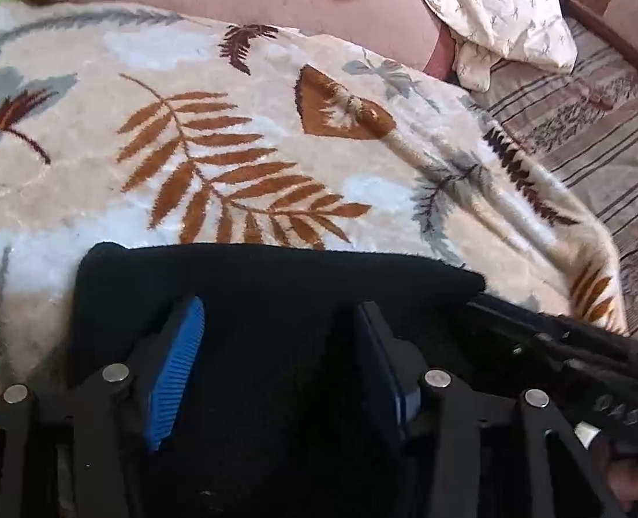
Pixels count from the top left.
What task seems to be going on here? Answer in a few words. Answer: handling or folding black cloth
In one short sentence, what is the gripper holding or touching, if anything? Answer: The gripper's jaws are open over a piece of black cloth, and no firm grip on it is visible.
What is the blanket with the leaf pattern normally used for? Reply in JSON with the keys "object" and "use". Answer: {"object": "leaf-patterned blanket", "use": "keeping warm in bed"}
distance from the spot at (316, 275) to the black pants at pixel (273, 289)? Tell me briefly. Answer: I get 0.8 inches.
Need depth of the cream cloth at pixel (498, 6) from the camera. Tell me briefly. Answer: Around 17.9 inches.
